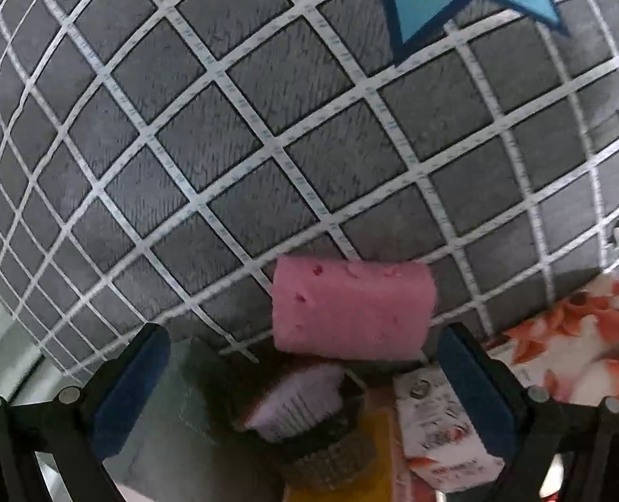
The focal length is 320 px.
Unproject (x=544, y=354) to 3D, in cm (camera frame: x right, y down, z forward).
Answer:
(12.2, 5.6, 12.8)

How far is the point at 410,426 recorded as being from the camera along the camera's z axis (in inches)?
5.75

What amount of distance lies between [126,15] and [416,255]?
0.170 m

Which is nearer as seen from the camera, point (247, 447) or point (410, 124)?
point (410, 124)

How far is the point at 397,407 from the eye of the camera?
163mm

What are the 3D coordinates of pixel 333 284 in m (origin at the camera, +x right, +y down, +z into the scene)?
(0.010, 0.014, 0.130)

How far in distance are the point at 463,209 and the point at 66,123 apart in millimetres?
198

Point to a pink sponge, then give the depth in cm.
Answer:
(353,310), 13.3 cm

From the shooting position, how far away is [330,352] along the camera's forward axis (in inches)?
5.61

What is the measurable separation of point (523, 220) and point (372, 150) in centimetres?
8.0

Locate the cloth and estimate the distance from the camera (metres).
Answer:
[218,115], 0.116 metres

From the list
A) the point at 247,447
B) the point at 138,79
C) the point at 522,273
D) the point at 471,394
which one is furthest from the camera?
the point at 247,447

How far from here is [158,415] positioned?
4.98 inches

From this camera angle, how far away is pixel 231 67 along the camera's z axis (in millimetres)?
106

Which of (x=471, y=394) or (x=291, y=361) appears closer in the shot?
(x=471, y=394)

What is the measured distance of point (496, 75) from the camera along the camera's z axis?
0.097m

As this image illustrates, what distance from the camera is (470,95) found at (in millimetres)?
103

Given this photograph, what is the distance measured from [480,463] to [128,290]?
21.9cm

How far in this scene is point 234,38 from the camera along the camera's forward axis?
0.100 metres
